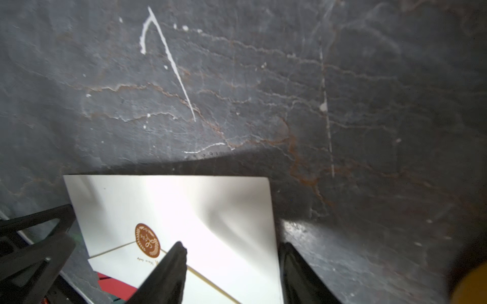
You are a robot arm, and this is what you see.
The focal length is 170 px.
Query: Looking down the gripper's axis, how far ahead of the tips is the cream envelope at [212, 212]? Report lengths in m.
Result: 0.029 metres
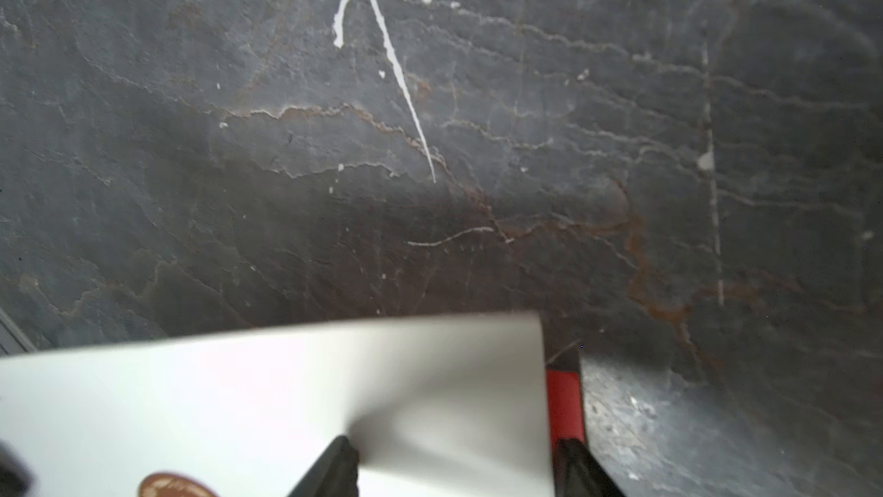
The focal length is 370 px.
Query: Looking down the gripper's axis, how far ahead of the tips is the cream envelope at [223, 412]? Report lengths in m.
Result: 0.022 metres
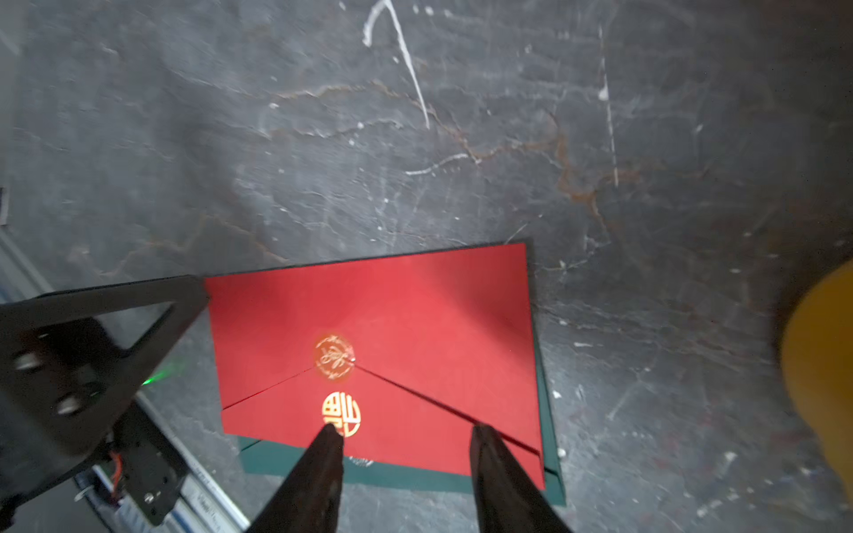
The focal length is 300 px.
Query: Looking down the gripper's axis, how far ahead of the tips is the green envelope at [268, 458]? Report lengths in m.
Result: 0.070 metres
